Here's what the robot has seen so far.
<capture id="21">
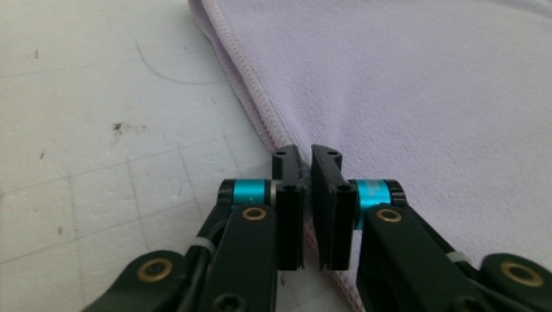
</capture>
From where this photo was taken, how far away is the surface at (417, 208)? 10.9 cm
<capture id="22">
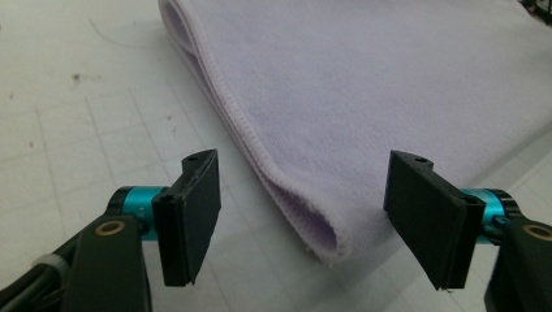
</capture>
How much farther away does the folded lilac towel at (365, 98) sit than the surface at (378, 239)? 7.1 cm
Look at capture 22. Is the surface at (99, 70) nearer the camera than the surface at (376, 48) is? yes
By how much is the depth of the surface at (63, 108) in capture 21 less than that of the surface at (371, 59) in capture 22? 7.2 cm
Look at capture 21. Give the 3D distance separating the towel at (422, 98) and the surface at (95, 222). 17.7 cm
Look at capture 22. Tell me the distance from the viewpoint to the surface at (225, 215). 11.5 cm
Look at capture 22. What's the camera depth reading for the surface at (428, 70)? 19.6 cm
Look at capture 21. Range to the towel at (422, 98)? 17.1 cm
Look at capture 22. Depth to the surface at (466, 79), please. 20.0 cm
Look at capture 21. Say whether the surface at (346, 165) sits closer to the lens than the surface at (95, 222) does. no
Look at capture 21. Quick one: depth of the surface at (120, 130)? 11.6 cm
